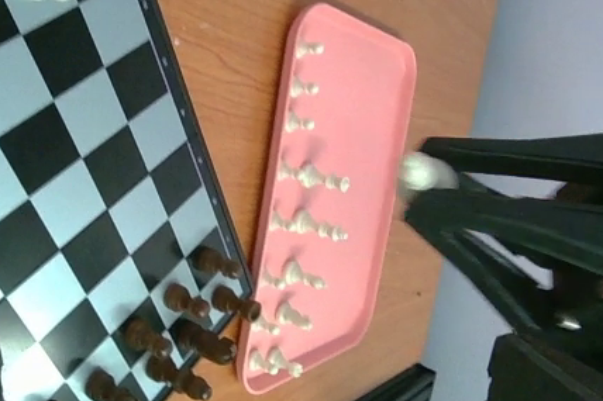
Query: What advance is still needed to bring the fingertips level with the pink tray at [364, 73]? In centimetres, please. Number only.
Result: 41.2
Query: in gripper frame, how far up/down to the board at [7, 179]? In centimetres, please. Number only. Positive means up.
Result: -3.1
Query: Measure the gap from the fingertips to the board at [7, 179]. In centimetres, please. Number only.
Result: 17.4
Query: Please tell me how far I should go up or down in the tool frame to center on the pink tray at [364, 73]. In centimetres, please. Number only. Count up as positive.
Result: -5.9
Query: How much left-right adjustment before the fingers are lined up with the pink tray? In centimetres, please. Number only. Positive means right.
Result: +10.6
